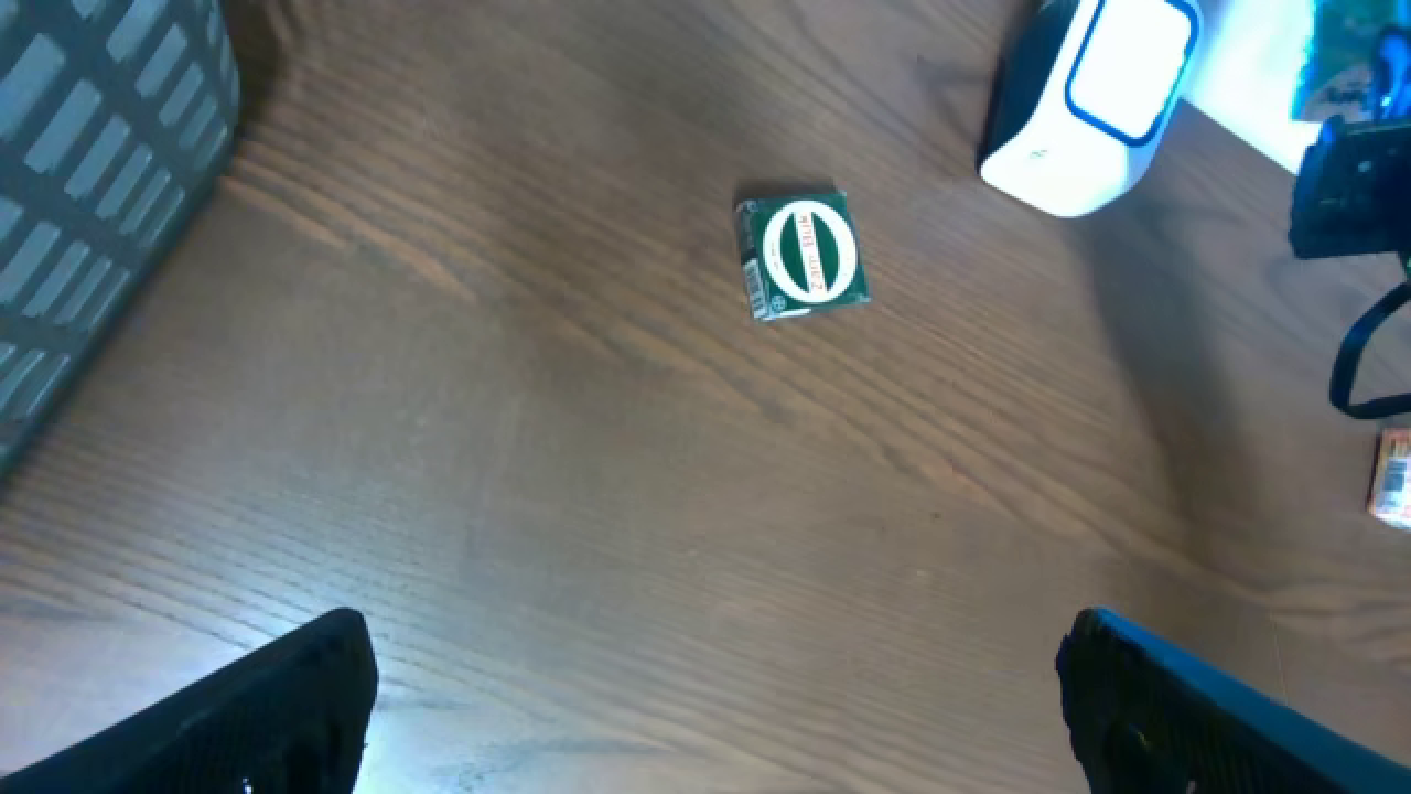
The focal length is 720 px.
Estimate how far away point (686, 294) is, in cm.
39.5
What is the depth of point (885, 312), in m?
0.44
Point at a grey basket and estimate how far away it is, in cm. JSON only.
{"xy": [120, 80], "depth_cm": 20.1}
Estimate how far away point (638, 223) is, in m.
0.39
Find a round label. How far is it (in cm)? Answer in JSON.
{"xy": [810, 243], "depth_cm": 39.4}
